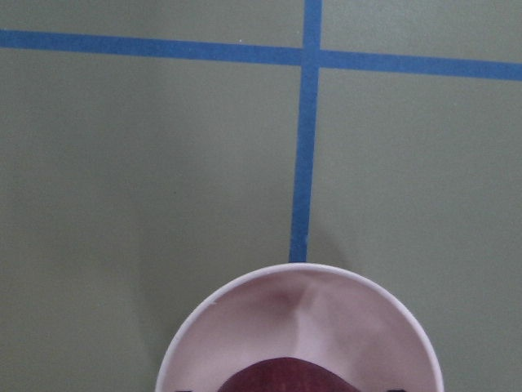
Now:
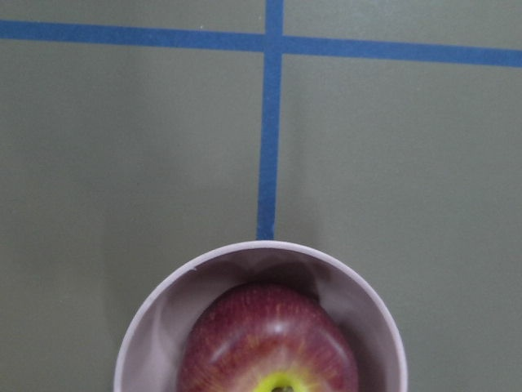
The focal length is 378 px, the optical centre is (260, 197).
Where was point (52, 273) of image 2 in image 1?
[30, 241]
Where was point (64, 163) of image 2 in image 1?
[42, 117]
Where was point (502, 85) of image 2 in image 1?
out of view
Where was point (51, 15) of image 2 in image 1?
out of view
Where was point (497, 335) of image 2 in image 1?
out of view
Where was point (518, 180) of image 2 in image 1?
out of view
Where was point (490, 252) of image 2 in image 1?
out of view
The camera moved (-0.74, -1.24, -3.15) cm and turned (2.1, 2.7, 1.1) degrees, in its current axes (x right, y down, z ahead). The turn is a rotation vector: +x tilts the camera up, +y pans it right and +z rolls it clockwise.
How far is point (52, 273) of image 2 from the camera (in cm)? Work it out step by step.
In image 1: (30, 241)
Lens distortion: small
Without the rotation = (30, 241) rotated by (-2.1, -2.7, -1.1) degrees = (5, 261)
Disparity in x = 5 - 52 = -47 px
Pixels from centre = 5 - 260 = -255 px
Depth = (focal length · move right - pixels from centre · move ahead) / disparity = (378 · (-0.74) - (-255) · (-3.15)) / (-47) = (-279.72 - 803.25) / (-47) = -1082.97 / (-47) = 23.0 cm
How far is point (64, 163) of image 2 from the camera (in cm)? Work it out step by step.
In image 1: (42, 117)
Lens distortion: small
Without the rotation = (42, 117) rotated by (-2.1, -2.7, -1.1) degrees = (18, 134)
Disparity in x = 18 - 64 = -46 px
Pixels from centre = 18 - 260 = -242 px
Depth = (focal length · move right - pixels from centre · move ahead) / disparity = (378 · (-0.74) - (-242) · (-3.15)) / (-46) = (-279.72 - 762.3) / (-46) = -1042.02 / (-46) = 22.7 cm
